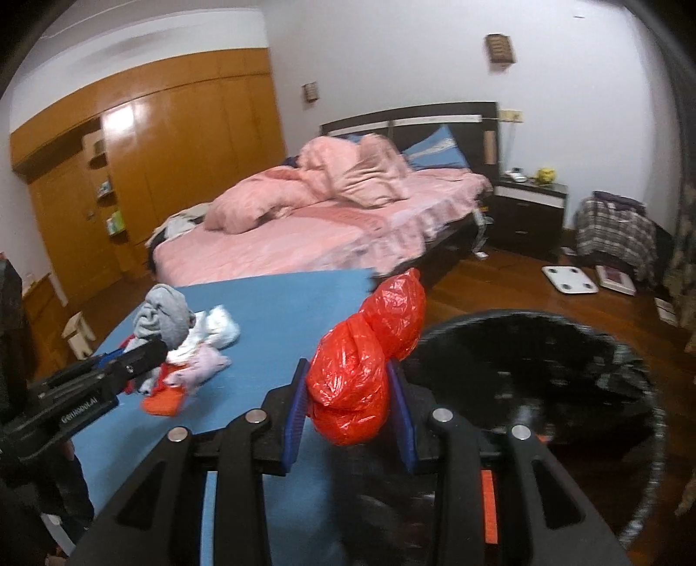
(1) Range to the spot at (520,101)?
Solution: around 47.1 inches
(2) What's the range from the camera to the spot at (417,232)?
Solution: around 43.5 inches
(3) Say how far the spot at (178,228) is from the spot at (442,376).
Solution: around 67.3 inches
(4) Is the spot at (442,376) farther from the camera than the spot at (228,267), or is it the other way around?
Solution: the spot at (228,267)
